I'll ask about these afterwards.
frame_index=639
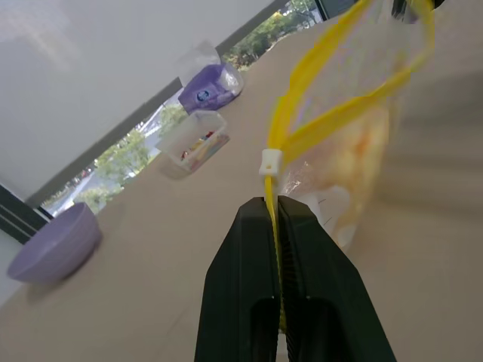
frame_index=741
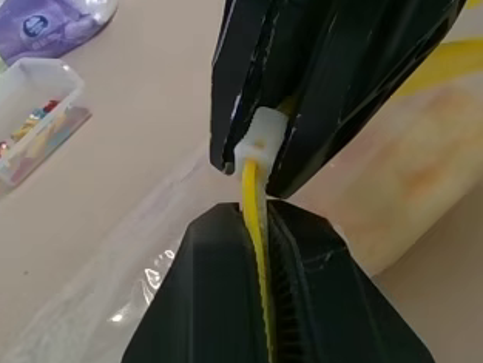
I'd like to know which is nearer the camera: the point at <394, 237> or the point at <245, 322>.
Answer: The point at <245, 322>
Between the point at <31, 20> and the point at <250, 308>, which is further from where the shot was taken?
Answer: The point at <31, 20>
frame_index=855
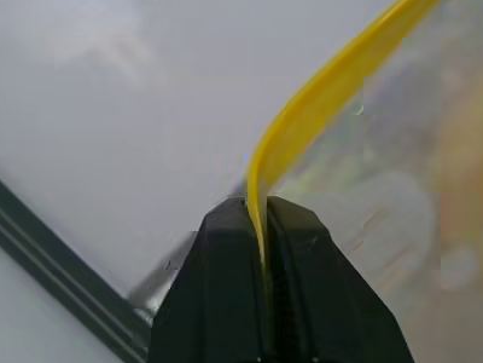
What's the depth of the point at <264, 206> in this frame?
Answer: ~9.0 cm
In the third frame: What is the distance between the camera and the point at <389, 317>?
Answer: ~6.9 cm
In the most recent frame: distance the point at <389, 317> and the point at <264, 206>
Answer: ~3.1 cm
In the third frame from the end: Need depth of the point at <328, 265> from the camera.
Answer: ~6.6 cm
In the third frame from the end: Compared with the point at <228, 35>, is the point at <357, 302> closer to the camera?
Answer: Yes
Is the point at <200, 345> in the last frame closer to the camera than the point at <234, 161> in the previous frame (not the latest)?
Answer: Yes
